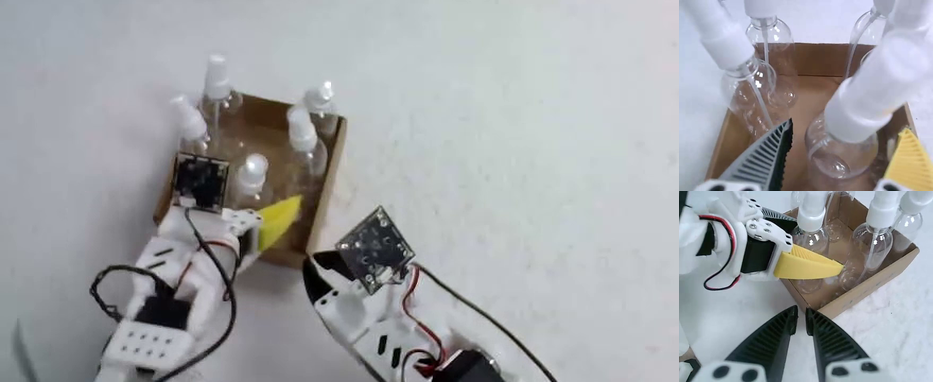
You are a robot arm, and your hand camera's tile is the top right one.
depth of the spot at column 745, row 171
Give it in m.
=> It's about 0.083m away.
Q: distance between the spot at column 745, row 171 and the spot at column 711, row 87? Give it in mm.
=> 169mm
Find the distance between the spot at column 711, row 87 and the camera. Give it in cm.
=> About 22.2cm from the camera.
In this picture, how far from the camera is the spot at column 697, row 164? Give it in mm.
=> Depth: 175mm.
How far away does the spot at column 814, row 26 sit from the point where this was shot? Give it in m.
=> Maybe 0.292m.
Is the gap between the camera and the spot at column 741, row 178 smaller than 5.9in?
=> yes
